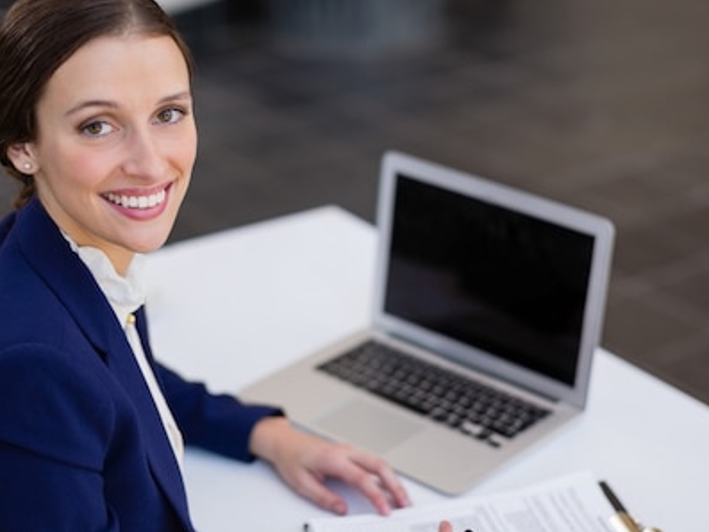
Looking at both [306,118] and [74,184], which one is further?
[306,118]

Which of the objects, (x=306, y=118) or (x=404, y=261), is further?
(x=306, y=118)

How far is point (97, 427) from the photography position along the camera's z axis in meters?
1.35

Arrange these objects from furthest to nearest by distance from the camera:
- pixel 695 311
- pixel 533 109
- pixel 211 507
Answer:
pixel 533 109 → pixel 695 311 → pixel 211 507

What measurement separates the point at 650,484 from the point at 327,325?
638 mm

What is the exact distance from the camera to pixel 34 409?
4.22 feet

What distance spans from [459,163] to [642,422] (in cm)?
323

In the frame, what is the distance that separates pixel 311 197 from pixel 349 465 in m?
3.07

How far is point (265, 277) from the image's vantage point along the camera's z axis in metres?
2.33

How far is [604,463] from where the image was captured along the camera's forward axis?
1799mm

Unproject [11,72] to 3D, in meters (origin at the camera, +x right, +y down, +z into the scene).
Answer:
(-0.35, -0.20, 1.36)

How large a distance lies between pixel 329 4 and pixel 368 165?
1681mm

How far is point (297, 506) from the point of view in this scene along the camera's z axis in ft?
5.68

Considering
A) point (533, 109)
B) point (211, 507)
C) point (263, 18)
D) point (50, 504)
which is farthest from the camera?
point (263, 18)

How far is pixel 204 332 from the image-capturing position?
7.09 ft

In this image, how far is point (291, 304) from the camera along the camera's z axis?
7.35 feet

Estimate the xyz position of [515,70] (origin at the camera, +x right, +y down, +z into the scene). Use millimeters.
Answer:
(742, -902, 6080)

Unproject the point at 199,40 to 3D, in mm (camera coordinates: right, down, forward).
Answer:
(-749, -1089, 6353)

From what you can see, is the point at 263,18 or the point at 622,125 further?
the point at 263,18

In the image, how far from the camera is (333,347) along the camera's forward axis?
207 cm

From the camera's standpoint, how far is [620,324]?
3.92 m

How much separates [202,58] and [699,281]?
2.86m

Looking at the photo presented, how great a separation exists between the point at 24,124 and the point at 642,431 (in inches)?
38.5
